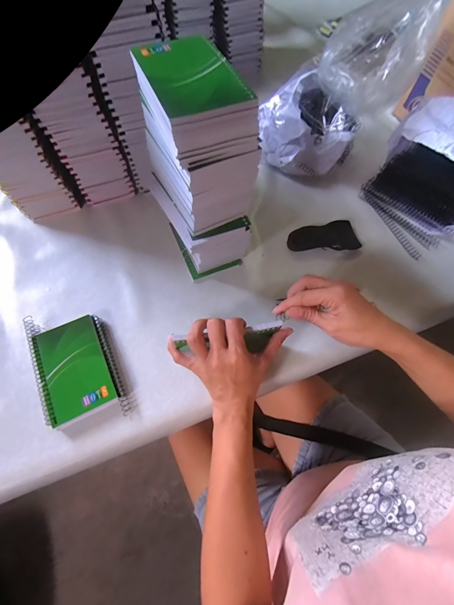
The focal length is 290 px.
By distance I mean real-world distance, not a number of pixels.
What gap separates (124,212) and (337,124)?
40.1 centimetres

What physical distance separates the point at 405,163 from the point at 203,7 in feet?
1.719

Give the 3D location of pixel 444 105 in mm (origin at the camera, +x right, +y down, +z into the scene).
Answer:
(348, -315, 458)

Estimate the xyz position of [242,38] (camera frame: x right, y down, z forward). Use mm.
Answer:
(34, -596, 644)

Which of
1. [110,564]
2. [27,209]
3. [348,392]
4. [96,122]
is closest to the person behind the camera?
[96,122]

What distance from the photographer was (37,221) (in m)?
0.504

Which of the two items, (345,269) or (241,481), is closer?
(241,481)

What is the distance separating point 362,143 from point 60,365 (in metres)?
0.672

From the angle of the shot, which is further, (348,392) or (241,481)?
(348,392)

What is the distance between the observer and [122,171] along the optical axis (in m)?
0.496

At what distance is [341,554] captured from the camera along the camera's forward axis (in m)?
0.204

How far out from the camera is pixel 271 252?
1.551 ft

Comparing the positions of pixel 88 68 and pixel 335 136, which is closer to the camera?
pixel 88 68

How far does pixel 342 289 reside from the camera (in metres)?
0.310

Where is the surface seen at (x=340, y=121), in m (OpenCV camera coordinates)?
(0.194, -0.308, 0.486)

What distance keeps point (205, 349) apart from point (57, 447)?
0.219 m

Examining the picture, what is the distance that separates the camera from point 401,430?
1.072 meters

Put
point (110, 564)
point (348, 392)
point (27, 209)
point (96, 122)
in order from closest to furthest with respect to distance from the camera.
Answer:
point (96, 122) < point (27, 209) < point (110, 564) < point (348, 392)

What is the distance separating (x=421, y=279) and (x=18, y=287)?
63.7 cm

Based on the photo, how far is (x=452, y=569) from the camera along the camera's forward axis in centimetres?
16.8

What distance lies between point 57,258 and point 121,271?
11.4 centimetres

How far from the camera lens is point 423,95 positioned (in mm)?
557

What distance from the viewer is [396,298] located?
0.444 meters
